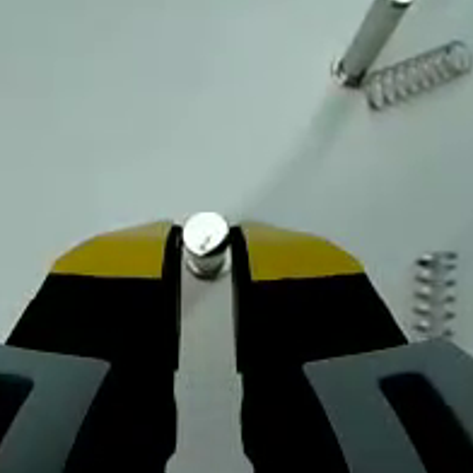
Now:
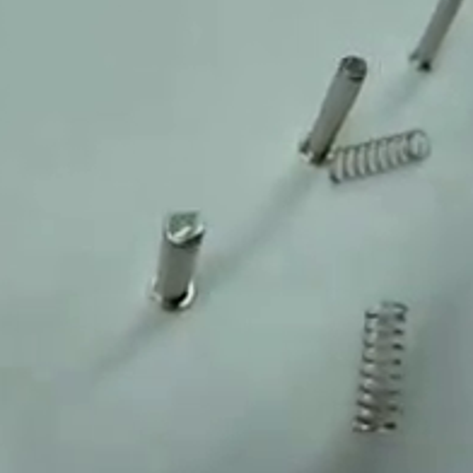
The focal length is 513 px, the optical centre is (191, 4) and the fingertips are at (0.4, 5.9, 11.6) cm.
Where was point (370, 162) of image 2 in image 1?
[410, 82]
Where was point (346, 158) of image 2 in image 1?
[384, 80]
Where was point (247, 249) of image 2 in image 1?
[290, 190]
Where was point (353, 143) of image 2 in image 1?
[391, 64]
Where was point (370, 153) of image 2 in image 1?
[410, 72]
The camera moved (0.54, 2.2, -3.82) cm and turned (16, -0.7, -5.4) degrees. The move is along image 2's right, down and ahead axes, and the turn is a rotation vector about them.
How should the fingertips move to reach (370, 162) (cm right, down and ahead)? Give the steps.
In image 1: (410, 82)
Lens distortion: significant, but it mostly cancels in the depth
With the camera's turn undone = (410, 82) rotated by (-16, 0.7, 5.4) degrees = (422, 264)
Shift in y = 264 − 162 = 102 px
Pixels from centre = 264 − 4 = 260 px
Depth = (focal length × move down − pixels from centre × move ahead) ÷ shift = (513 × 2.2 − 260 × (-3.82)) ÷ 102 = (1128.6 − (-993.2)) ÷ 102 = 2121.8 ÷ 102 = 20.8 cm
Right of the camera ≈ 7.8 cm
Down from the camera ≈ 7.0 cm
Offset = (right, down, depth) − fingertips = (7.8, 7.0, 20.8) − (0.4, 5.9, 11.6) = (7.4, 1.1, 9.2) cm
Between the fingers? no
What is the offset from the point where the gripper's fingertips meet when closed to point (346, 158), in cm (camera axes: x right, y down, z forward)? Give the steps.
In image 1: (384, 80)
Lens distortion: significant, but it mostly cancels in the depth
With the camera's turn undone = (384, 80) rotated by (-16, 0.7, 5.4) degrees = (393, 258)
Shift in y = 258 − 158 = 100 px
Pixels from centre = 258 − 4 = 254 px
Depth = (focal length × move down − pixels from centre × move ahead) ÷ shift = (513 × 2.2 − 254 × (-3.82)) ÷ 100 = (1128.6 − (-970.28)) ÷ 100 = 2098.88 ÷ 100 = 21.0 cm
Right of the camera ≈ 6.8 cm
Down from the camera ≈ 6.7 cm
Offset = (right, down, depth) − fingertips = (6.8, 6.7, 21.0) − (0.4, 5.9, 11.6) = (6.4, 0.8, 9.4) cm
Between the fingers? no
